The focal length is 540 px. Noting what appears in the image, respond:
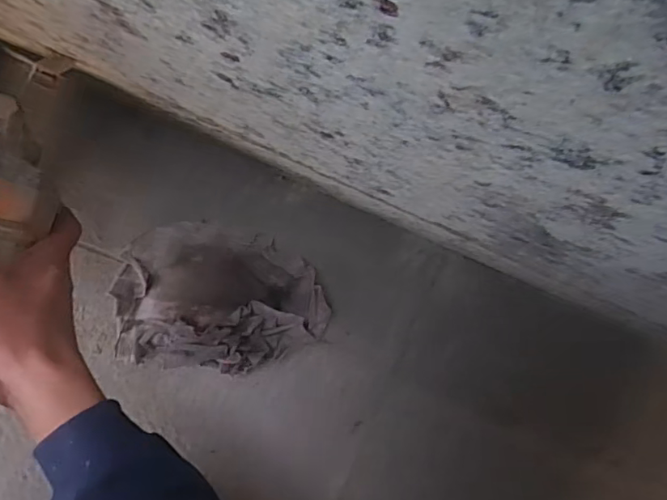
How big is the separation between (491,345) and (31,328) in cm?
41.0

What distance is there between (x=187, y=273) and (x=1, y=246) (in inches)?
5.53

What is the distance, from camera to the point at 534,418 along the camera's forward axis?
54.4 centimetres

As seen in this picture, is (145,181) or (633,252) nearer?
(633,252)

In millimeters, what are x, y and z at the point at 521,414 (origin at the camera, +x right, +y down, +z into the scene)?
(194, 170, 554)

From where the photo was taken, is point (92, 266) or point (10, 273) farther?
point (92, 266)

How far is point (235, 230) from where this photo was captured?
1.494 feet

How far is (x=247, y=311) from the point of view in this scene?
0.43 metres

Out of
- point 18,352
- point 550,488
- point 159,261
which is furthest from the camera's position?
point 550,488

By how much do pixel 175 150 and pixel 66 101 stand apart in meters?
0.09

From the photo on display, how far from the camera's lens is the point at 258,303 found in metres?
0.44

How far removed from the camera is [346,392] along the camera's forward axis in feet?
1.55

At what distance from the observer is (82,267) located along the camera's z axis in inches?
17.26

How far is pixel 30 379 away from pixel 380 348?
272mm

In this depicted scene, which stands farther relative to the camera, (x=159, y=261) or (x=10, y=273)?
(x=159, y=261)

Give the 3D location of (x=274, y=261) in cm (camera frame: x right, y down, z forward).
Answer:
(-4.8, 1.0, 43.7)

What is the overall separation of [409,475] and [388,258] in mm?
194

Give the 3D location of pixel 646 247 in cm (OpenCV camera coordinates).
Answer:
(12.1, -0.1, 20.8)

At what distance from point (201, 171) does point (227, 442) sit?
0.23m

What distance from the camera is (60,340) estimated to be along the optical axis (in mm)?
325

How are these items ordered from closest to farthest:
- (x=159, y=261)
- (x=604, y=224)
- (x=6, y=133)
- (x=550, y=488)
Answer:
(x=604, y=224) < (x=6, y=133) < (x=159, y=261) < (x=550, y=488)

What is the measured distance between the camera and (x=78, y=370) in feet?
1.07

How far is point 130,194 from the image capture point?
444 millimetres
